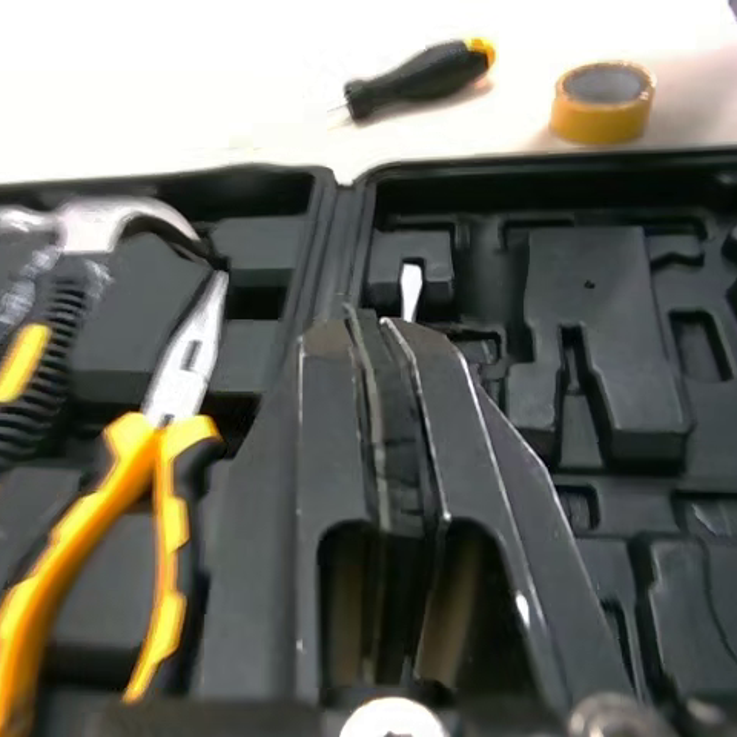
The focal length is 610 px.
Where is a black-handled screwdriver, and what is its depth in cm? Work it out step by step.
Position in the image: (441, 69)
Edge pixels: (348, 110), (493, 48)
Size in the image = sqrt((493 - 348)**2 + (110 - 48)**2) = 158 px
Real size ~ 8.6 cm
Depth = focal length * real size / size in the image = 610 * 8.6 / 158 = 33.2 cm
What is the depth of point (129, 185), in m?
0.263
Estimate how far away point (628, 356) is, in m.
0.182
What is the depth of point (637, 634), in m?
0.144
